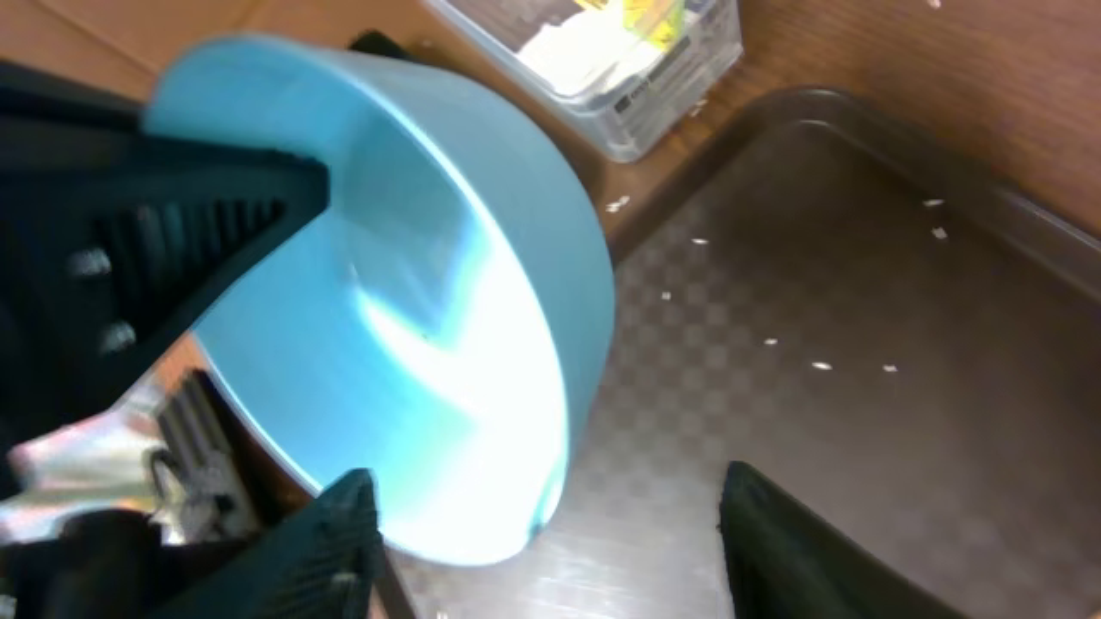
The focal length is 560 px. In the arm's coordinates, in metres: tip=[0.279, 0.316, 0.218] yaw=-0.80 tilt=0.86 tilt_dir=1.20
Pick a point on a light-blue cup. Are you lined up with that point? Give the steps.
Light-blue cup: at (406, 341)
Spot straight below the gripper: (738, 505)
Offset right in the picture: about -0.069 m
Offset up in the picture: about 0.049 m
Picture right, in the arm's axes = (cos(yaw), sin(yaw)) = (cos(-0.80), sin(-0.80)) = (0.697, -0.717)
Picture up, in the arm's axes = (-sin(yaw), cos(yaw)) = (0.717, 0.697)
Move = offset right * picture right + offset up * picture up = -0.069 * (0.697, -0.717) + 0.049 * (0.717, 0.697) = (-0.013, 0.084) m
Goal = tip + move = (0.279, 0.316) + (-0.013, 0.084) = (0.266, 0.400) m
Distance to move = sqrt((-0.013)^2 + 0.084^2) = 0.085 m
Lined up (within 0.02 m)? 0.085 >= 0.02, so no
